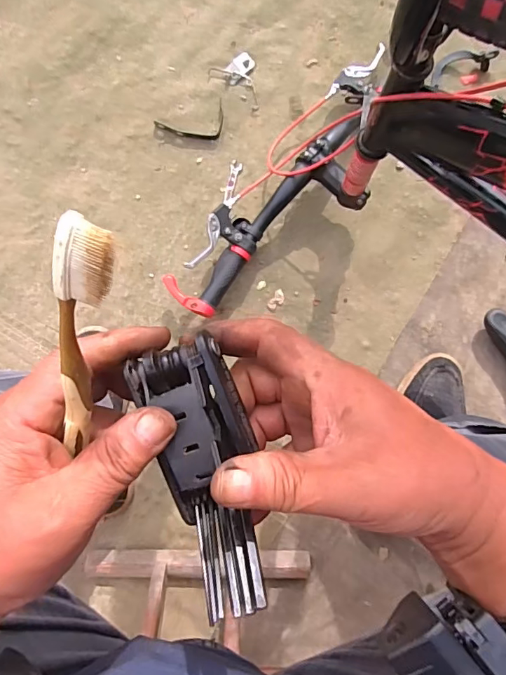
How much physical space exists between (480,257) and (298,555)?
0.542 m

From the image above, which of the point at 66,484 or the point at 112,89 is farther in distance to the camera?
the point at 112,89

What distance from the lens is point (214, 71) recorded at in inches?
29.20

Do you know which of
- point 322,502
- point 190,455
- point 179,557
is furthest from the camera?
point 179,557

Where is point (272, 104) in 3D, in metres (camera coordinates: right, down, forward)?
(0.032, -0.371, 0.747)

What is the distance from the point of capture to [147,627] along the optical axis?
0.621m

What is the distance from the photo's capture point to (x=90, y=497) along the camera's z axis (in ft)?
0.627

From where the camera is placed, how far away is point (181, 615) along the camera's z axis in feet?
2.279

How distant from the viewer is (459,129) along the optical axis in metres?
0.440

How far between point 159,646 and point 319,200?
2.064 feet

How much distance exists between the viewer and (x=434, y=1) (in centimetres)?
31.9

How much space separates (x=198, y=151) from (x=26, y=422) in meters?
0.629

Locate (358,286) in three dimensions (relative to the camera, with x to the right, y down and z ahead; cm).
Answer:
(16.7, -8.0, 74.1)

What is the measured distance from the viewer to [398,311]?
2.422 feet

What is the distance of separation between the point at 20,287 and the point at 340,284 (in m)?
0.496

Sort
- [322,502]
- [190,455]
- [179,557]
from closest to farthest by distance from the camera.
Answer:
[322,502] < [190,455] < [179,557]

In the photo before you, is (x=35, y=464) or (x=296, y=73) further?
(x=296, y=73)

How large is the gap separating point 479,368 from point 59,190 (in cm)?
70.9

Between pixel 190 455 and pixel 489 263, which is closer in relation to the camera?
pixel 190 455

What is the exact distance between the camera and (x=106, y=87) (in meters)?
0.730

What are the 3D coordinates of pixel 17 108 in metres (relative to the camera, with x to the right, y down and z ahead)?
(-0.361, -0.350, 0.718)

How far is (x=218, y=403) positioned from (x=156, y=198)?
0.579m

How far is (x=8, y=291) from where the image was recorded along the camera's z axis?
72.2 cm
